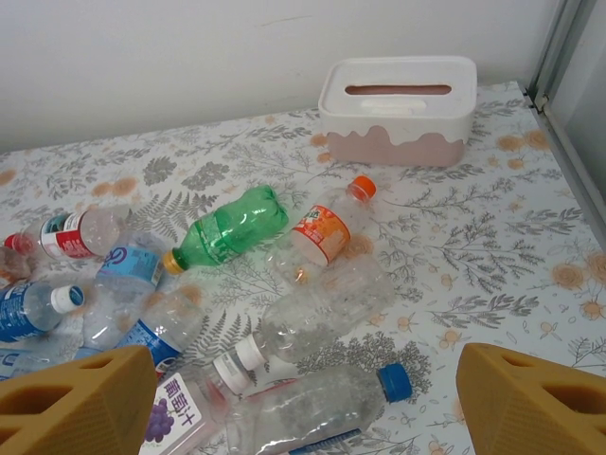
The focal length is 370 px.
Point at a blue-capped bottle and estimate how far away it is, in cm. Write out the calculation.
Location: (34, 307)
Edges: (33, 282), (45, 332)
Span in the image = √((45 − 33)² + (332 − 282)²) = 51 px
Real span ≈ 6.0 cm
Distance from the camera = focal length × real span ÷ span in the image = 370 × 6.0 ÷ 51 = 43.5 cm
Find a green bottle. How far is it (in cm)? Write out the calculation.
Location: (239, 225)
Edges: (165, 268), (278, 202)
Span in the image = √((278 − 165)² + (268 − 202)²) = 131 px
Real span ≈ 15.9 cm
Distance from the camera = focal length × real span ÷ span in the image = 370 × 15.9 ÷ 131 = 44.9 cm
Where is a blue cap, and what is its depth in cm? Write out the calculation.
Location: (392, 374)
Edges: (382, 387), (408, 377)
Span in the image = √((408 − 382)² + (387 − 377)²) = 28 px
Real span ≈ 2.4 cm
Distance from the camera = focal length × real span ÷ span in the image = 370 × 2.4 ÷ 28 = 31.7 cm
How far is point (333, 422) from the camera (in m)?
0.305
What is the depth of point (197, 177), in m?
0.571
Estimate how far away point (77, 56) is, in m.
0.600
